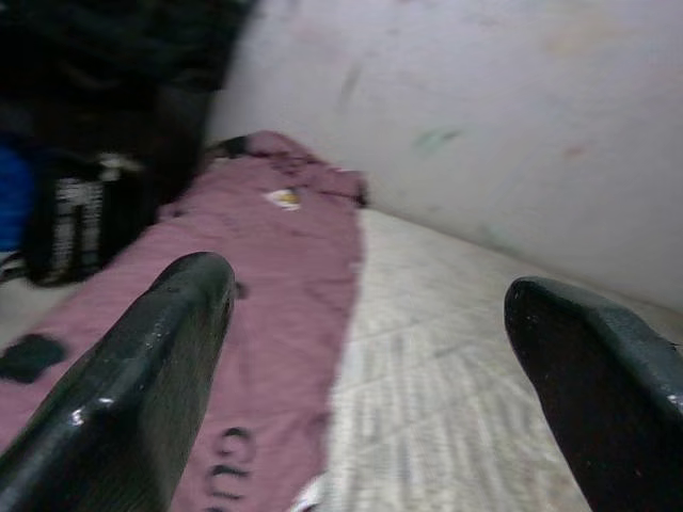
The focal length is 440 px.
Of the spot at pixel [252, 206] and the spot at pixel [512, 413], the more distant from the viewpoint is the spot at pixel [252, 206].
The spot at pixel [205, 394] lies at roughly 0.090 m from the camera.
The range from the camera to the spot at pixel [623, 368] is 0.064 m.
Measured in 3D, the distance from the spot at pixel [623, 368] to the spot at pixel [356, 176] is 1.293 m.
Of the spot at pixel [354, 349] and the spot at pixel [215, 433], nearest the camera position is the spot at pixel [215, 433].
